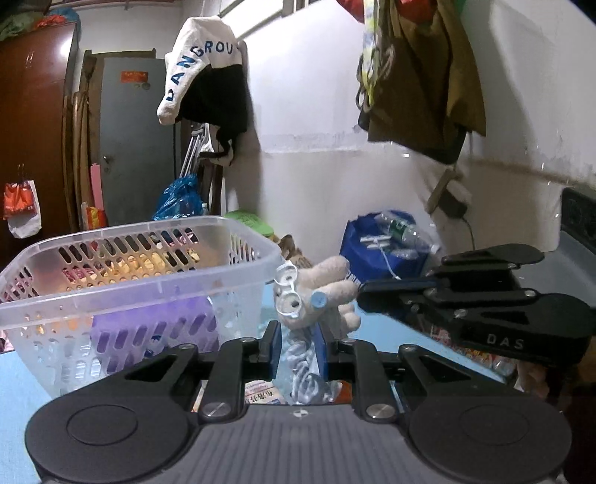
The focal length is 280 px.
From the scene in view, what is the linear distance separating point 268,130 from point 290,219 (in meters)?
0.435

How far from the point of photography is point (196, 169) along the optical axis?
5.605ft

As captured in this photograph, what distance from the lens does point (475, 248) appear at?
0.614 meters

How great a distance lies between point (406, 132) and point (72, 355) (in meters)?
0.630

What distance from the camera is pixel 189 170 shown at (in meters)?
1.733

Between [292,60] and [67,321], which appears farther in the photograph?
[292,60]

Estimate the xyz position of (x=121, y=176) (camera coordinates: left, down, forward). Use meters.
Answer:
(1.611, -0.801, 2.081)

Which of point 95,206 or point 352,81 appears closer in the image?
point 352,81

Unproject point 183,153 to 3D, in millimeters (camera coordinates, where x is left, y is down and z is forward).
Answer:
(1115, -1076, 2379)

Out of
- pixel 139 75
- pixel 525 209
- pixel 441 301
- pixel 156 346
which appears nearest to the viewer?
pixel 441 301

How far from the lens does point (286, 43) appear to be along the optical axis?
3.056 ft

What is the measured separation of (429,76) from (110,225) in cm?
262.4

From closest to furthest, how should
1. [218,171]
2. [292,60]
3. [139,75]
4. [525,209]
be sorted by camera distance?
[525,209], [292,60], [218,171], [139,75]

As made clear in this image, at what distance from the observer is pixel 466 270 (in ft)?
0.545

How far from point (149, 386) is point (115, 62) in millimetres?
2905

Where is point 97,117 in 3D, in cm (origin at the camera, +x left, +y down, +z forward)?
(179.0, -130.9, 173.0)

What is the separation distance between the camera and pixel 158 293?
0.179 metres

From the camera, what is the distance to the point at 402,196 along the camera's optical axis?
758mm

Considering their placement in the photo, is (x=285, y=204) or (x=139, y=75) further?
(x=139, y=75)

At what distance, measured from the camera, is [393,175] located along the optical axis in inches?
30.03

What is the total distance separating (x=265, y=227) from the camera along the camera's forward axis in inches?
50.33

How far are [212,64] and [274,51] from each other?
0.319m

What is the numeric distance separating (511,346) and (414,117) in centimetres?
51.6
